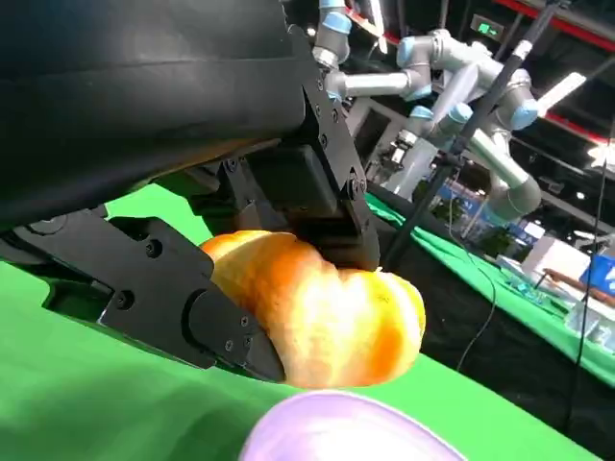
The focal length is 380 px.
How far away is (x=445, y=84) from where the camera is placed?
160.4 cm

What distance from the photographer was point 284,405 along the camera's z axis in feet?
0.65

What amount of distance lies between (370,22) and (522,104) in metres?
4.12

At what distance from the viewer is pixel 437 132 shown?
55.02 inches

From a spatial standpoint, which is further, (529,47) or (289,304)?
(529,47)

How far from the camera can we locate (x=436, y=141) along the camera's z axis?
1.44 m

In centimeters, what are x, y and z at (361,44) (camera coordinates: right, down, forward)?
(69.6, -267.2, 534.5)

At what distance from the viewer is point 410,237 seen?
2.528ft

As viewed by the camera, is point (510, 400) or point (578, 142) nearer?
point (510, 400)

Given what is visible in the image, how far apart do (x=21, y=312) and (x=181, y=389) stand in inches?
3.78

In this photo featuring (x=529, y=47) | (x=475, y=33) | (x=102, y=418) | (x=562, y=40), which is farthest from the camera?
(x=475, y=33)

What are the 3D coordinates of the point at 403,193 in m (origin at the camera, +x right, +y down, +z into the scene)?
(0.391, -0.167, 1.643)

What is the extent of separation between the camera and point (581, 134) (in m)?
5.05

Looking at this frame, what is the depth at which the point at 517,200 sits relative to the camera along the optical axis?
1360 millimetres

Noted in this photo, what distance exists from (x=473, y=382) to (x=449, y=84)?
1.40m

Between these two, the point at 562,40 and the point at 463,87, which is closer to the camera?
the point at 463,87

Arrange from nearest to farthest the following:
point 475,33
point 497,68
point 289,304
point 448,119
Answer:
point 289,304 → point 448,119 → point 497,68 → point 475,33

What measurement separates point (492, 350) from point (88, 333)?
29.54 inches

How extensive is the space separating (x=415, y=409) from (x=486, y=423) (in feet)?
0.33

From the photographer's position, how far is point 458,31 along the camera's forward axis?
15.079ft

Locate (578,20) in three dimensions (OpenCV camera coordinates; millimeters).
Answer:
(2401, -1923, 3387)

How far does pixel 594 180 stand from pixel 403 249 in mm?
5711

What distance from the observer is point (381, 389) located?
330 mm
